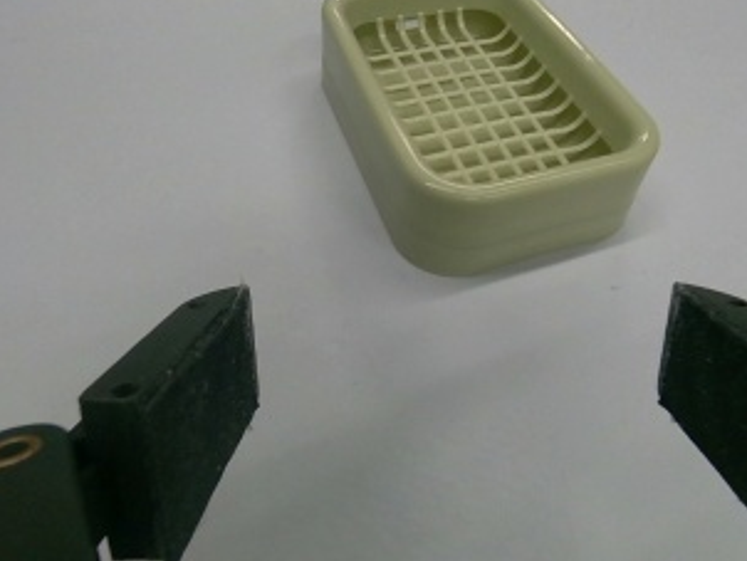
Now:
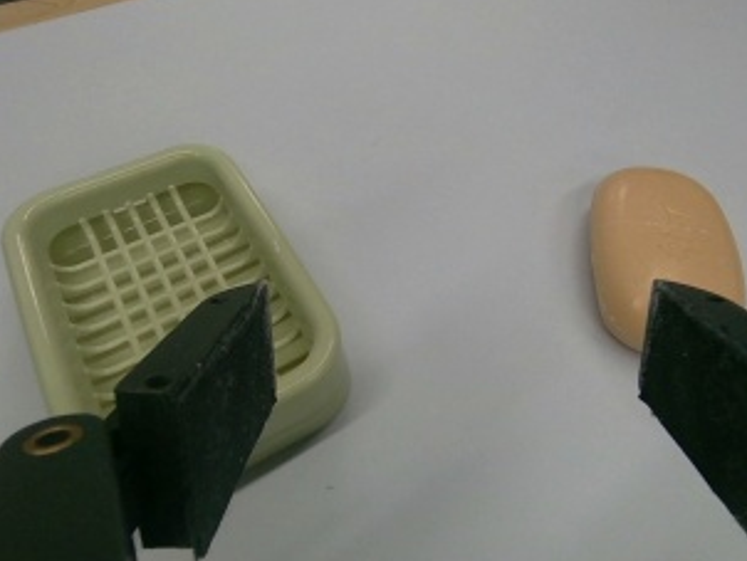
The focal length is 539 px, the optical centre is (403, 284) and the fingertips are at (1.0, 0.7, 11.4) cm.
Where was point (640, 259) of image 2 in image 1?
out of view
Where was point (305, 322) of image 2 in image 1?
[614, 123]
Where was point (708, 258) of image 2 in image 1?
out of view
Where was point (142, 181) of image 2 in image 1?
out of view
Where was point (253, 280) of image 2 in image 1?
[544, 95]
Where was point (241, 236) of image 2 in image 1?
[531, 56]
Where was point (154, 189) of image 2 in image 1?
[444, 6]
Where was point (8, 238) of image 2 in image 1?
[328, 11]
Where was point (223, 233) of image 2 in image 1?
[511, 54]
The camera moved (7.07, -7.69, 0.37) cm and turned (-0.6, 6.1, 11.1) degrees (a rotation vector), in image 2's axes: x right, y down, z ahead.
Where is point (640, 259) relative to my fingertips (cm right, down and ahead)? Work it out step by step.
In image 1: out of view, so can't triangulate
Depth ≈ 20.2 cm
Right of the camera = (x − centre x) × depth ÷ focal length = (640 − 403) × 20.2 ÷ 539 = 8.9 cm
Down from the camera = (y − centre y) × depth ÷ focal length = (259 − 284) × 20.2 ÷ 539 = -0.9 cm
Offset = (right, down, depth) − fingertips = (8.9, -0.9, 20.2) − (1.0, 0.7, 11.4) = (7.9, -1.6, 8.8) cm
Is that point where the fingertips would close? no
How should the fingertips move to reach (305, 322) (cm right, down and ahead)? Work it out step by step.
In image 1: (614, 123)
Lens distortion: small
Without the rotation = (614, 123) rotated by (0.6, -6.1, -11.1) degrees = (517, 91)
Parallax in y = 91 − 322 = -231 px
Pixels from centre = 91 − 284 = -193 px
Depth = (focal length × move down − pixels from centre × move ahead) ÷ parallax = (539 × (-7.69) − (-193) × 0.37) ÷ (-231) = (-4144.91 − (-71.41)) ÷ (-231) = -4073.5 ÷ (-231) = 17.6 cm
Right of the camera = (x − centre x) × depth ÷ focal length = (305 − 403) × 17.6 ÷ 539 = -3.2 cm
Down from the camera = (y − centre y) × depth ÷ focal length = (322 − 284) × 17.6 ÷ 539 = 1.2 cm
Offset = (right, down, depth) − fingertips = (-3.2, 1.2, 17.6) − (1.0, 0.7, 11.4) = (-4.2, 0.5, 6.2) cm
Is that point where the fingertips would close? no
